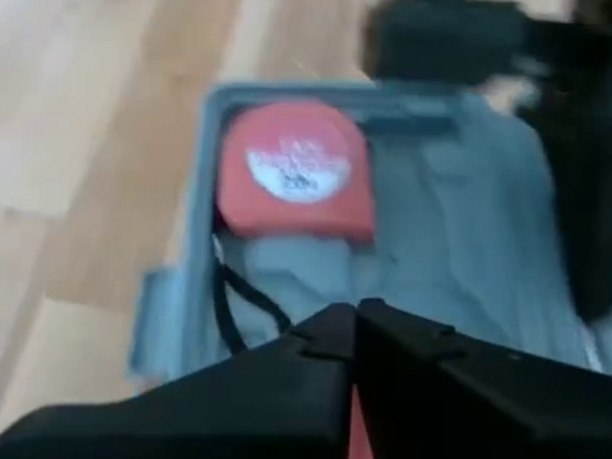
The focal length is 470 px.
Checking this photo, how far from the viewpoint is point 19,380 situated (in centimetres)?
17.3

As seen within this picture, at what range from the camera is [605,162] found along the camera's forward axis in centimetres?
13.9

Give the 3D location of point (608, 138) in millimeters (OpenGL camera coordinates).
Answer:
(85, 26, -133)

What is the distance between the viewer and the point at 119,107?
224mm

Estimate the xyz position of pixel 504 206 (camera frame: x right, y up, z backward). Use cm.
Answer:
(7.7, 0.9, -18.3)

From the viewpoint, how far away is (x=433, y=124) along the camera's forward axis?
19.8 centimetres

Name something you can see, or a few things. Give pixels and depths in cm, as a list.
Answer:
- red tape measure (295,170): 17.4 cm

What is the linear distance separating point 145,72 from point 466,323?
0.187m

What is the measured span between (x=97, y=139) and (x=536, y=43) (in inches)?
7.12

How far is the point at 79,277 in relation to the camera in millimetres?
190

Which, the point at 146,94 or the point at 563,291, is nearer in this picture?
the point at 563,291

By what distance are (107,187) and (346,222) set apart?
109 millimetres

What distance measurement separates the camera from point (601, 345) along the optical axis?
0.566 ft

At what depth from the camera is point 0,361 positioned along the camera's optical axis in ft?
0.577

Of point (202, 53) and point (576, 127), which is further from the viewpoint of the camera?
point (202, 53)

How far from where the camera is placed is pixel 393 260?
184 mm

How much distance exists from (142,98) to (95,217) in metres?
0.063

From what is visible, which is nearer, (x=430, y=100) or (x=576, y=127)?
(x=576, y=127)
